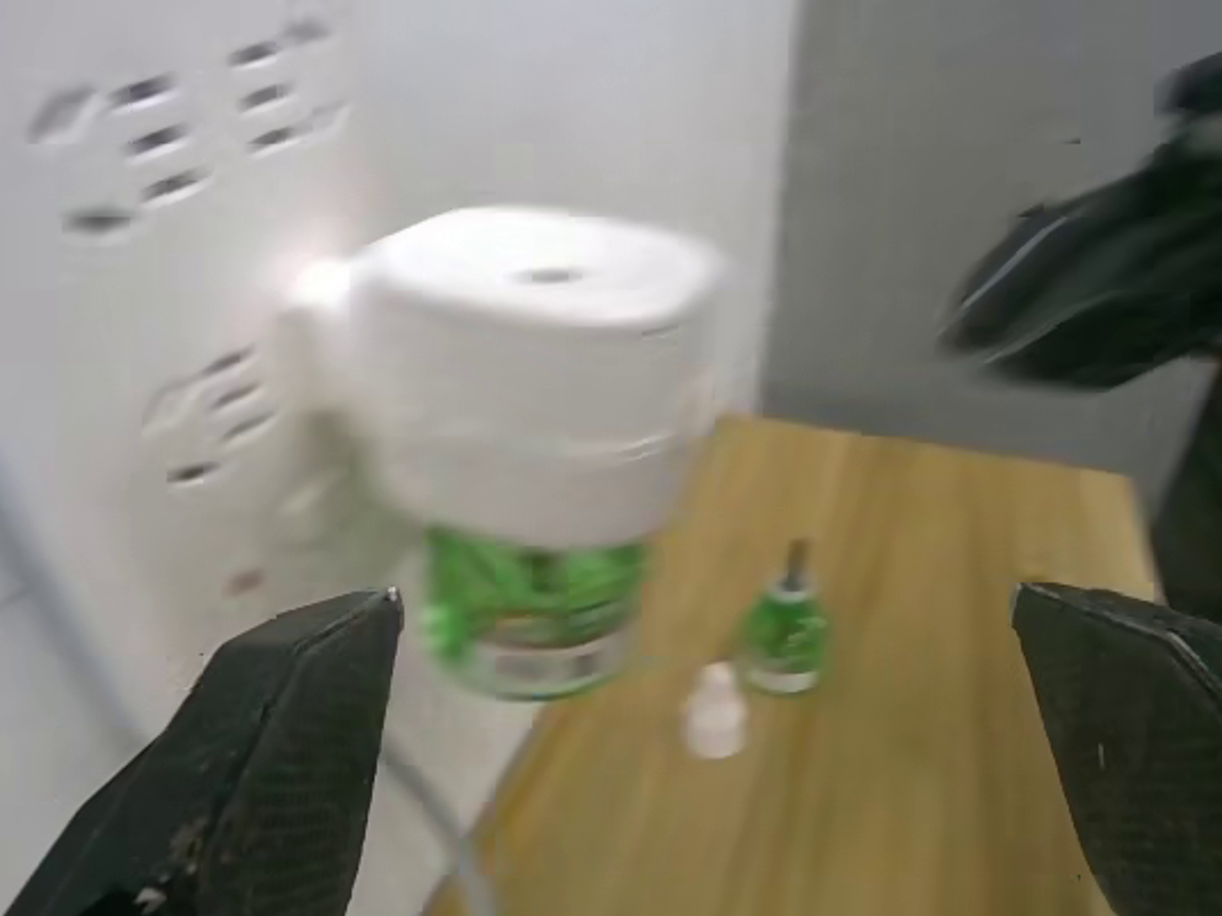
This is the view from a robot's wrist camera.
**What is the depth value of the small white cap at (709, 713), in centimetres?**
38.2

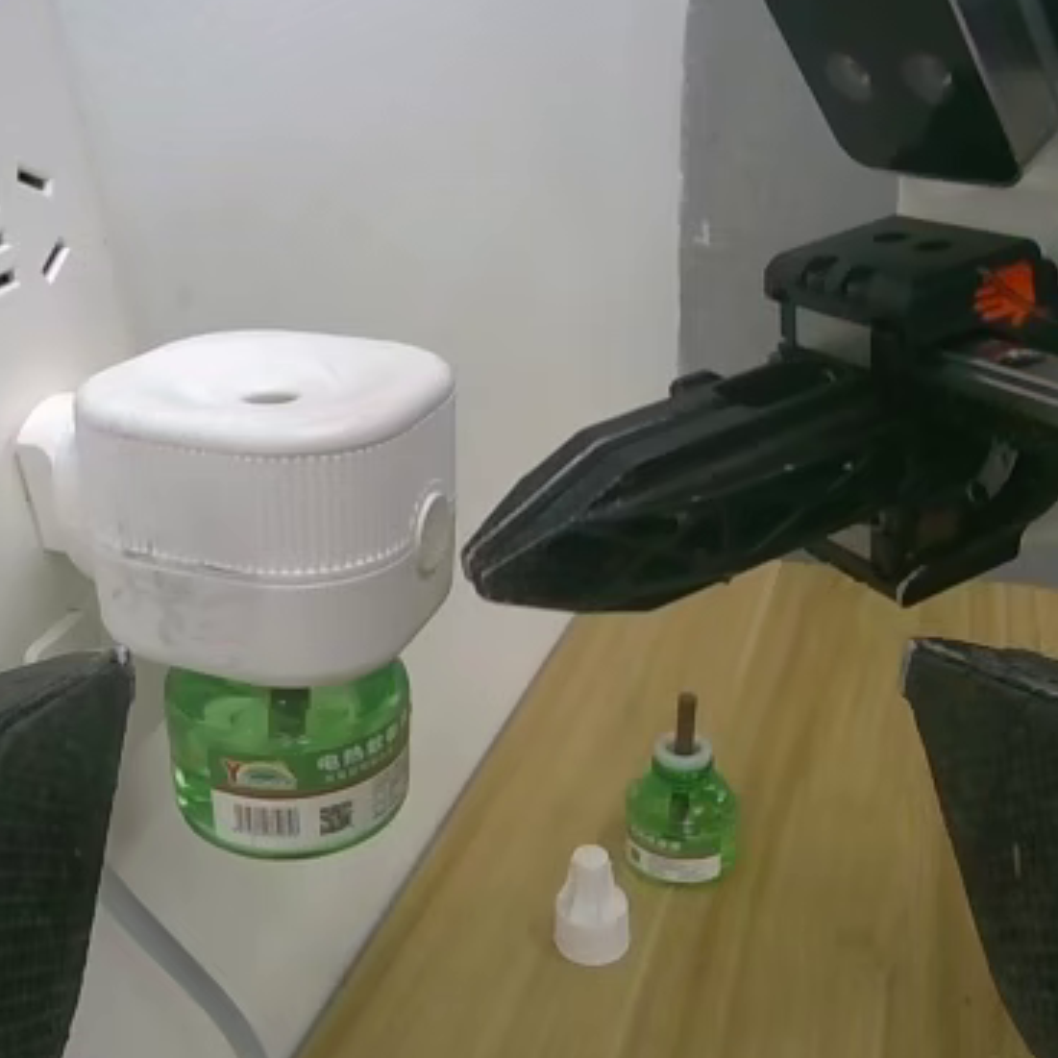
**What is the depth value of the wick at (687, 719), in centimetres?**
41.2

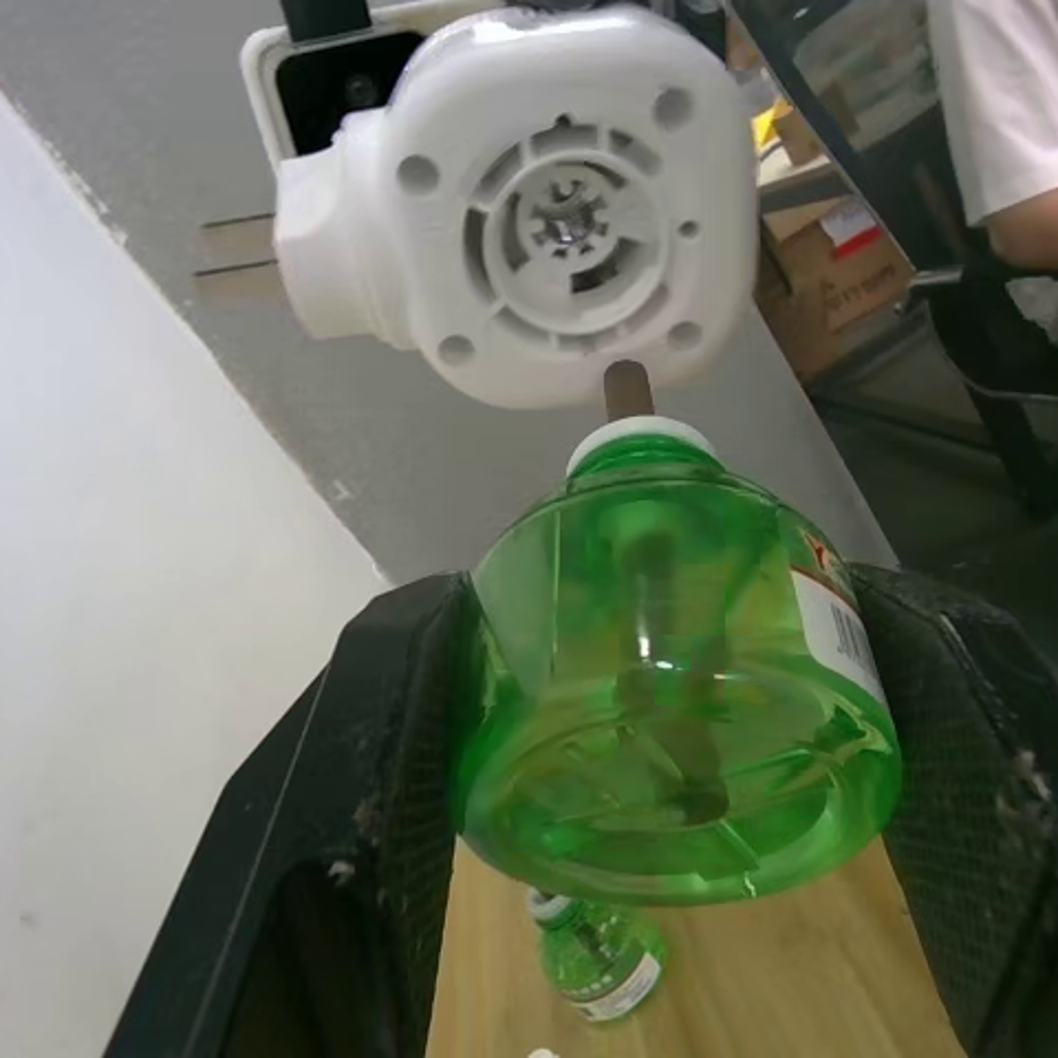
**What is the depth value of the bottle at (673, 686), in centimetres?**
7.2

